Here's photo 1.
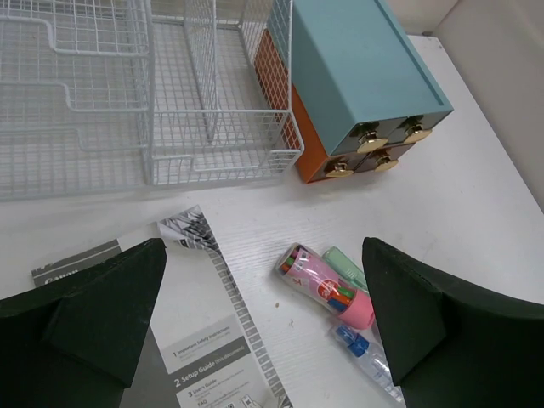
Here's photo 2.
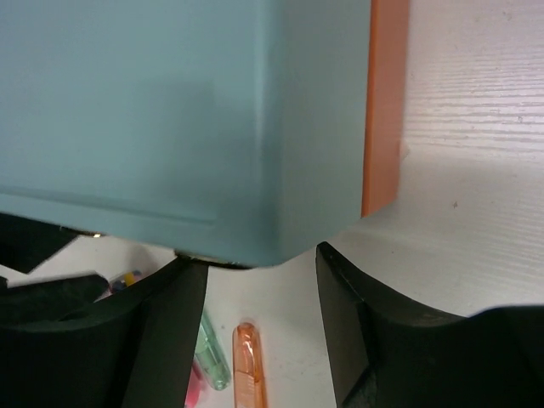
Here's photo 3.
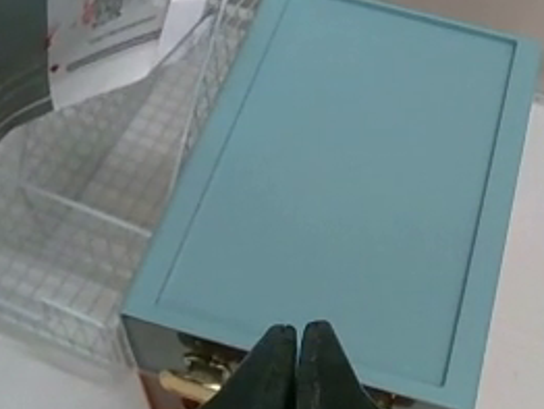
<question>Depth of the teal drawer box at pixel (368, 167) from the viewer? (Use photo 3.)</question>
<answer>417 mm from the camera.</answer>
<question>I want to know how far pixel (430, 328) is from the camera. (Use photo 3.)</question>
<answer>Approximately 368 mm.</answer>
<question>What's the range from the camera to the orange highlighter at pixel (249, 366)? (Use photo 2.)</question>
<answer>The orange highlighter at pixel (249, 366) sits about 260 mm away.</answer>
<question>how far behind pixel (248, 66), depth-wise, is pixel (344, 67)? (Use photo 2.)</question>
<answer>Approximately 32 mm.</answer>
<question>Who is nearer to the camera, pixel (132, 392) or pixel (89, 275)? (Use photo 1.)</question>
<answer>That's pixel (89, 275).</answer>
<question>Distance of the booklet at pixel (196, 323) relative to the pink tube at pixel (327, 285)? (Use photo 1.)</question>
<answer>Approximately 154 mm.</answer>
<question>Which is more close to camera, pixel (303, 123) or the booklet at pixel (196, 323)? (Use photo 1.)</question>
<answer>The booklet at pixel (196, 323) is nearer.</answer>
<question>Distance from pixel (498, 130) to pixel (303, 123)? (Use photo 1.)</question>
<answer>I'd say 497 mm.</answer>
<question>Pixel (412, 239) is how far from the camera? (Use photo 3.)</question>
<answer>Maybe 394 mm.</answer>
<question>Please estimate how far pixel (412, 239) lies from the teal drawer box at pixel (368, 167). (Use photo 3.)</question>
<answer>Best guess: 47 mm.</answer>
